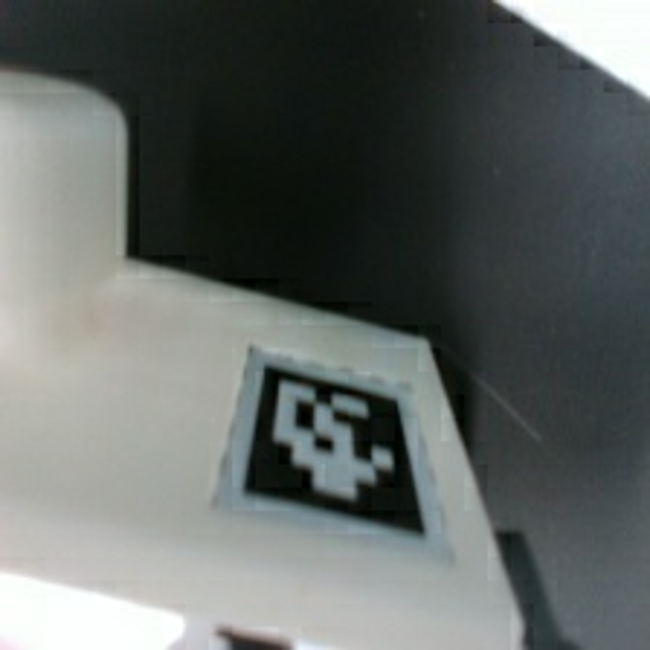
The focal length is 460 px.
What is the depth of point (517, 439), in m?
0.090
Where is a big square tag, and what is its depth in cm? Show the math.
Pixel: (311, 442)
Endpoints: (232, 426), (428, 469)
Size in pixels = √((428 − 232)² + (469 − 426)²) = 201 px
Real size ≈ 2.5 cm
Distance = focal length × real size ÷ size in pixels = 460 × 2.5 ÷ 201 = 5.7 cm
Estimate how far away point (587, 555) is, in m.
0.095
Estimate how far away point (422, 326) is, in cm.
8.6
